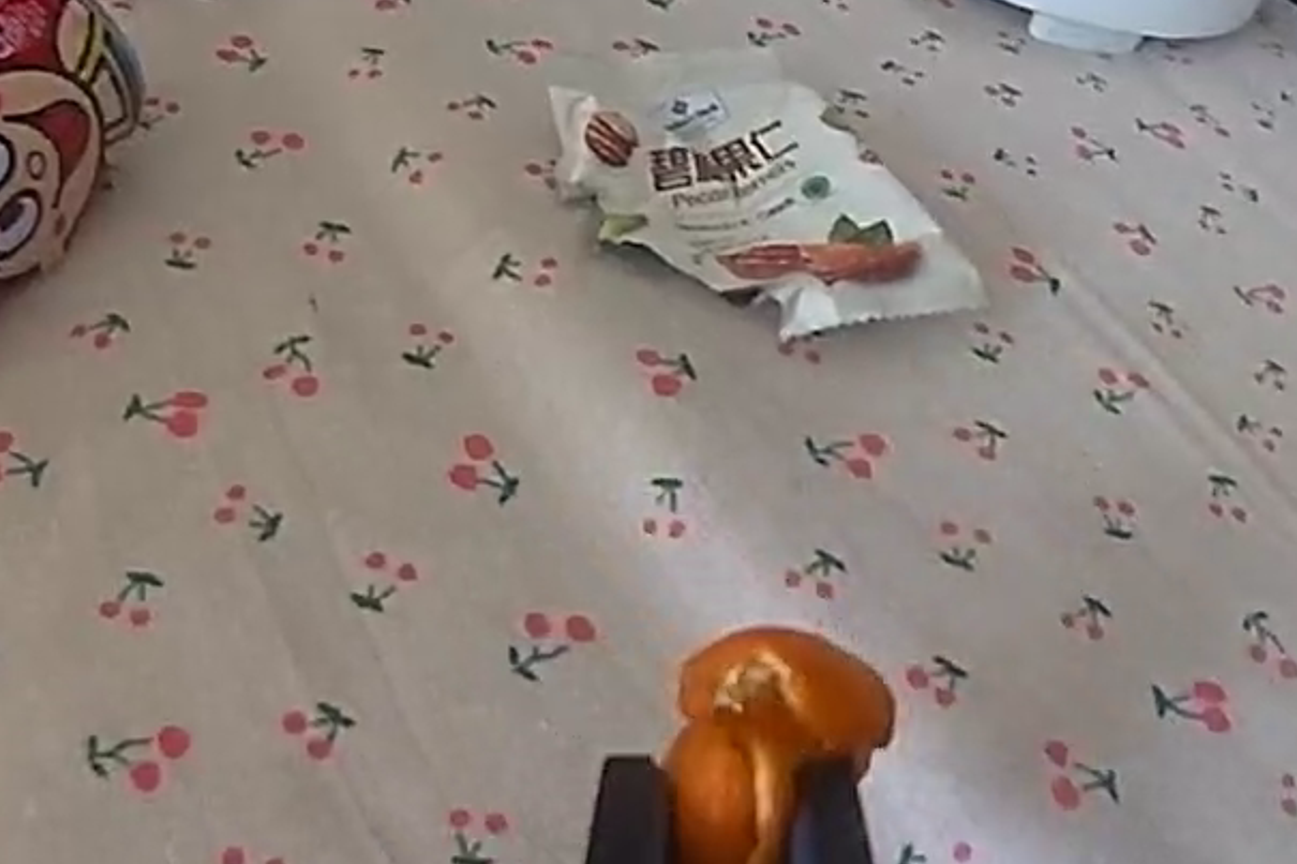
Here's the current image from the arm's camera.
Question: If both were identical tools, which would look smaller to this wrist camera, the orange peel or the snack wrapper?
Answer: the snack wrapper

Question: Suppose both were swapped for identical balls at the same spots. Which ball would appear larger, the orange peel or the snack wrapper?
Answer: the orange peel

